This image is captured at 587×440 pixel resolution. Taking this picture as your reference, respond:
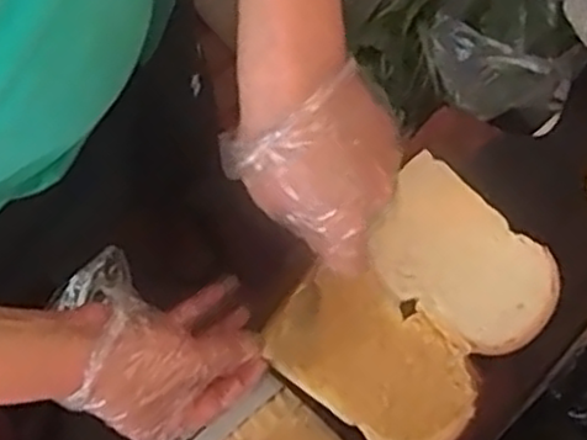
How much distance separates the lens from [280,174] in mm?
432

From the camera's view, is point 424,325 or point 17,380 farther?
point 424,325

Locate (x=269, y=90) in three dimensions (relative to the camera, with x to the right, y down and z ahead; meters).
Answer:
(-0.012, -0.065, 0.413)

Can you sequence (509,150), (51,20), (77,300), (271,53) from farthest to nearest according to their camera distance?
(509,150)
(77,300)
(271,53)
(51,20)

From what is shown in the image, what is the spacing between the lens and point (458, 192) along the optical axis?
561 millimetres

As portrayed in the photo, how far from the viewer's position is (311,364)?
543 mm

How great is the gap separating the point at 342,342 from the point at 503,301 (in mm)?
110

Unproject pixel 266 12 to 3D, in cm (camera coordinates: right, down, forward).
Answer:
(-1.3, -10.3, 40.5)

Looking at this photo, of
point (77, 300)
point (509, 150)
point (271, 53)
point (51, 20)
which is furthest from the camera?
point (509, 150)

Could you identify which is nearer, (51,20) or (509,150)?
(51,20)

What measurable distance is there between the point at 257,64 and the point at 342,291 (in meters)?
0.20

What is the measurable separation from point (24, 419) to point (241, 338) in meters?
0.86

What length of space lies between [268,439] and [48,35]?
334mm

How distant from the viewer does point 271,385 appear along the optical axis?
1.903 feet

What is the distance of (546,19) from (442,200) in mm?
193

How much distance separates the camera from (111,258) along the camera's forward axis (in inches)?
19.89

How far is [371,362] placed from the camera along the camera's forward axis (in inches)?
21.68

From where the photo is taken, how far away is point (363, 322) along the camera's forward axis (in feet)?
1.82

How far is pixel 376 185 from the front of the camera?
44.1cm

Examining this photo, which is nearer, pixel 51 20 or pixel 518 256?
pixel 51 20

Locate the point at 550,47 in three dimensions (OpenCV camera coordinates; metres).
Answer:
(0.205, -0.137, 0.646)

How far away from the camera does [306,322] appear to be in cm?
53.1

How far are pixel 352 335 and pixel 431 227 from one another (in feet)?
0.30
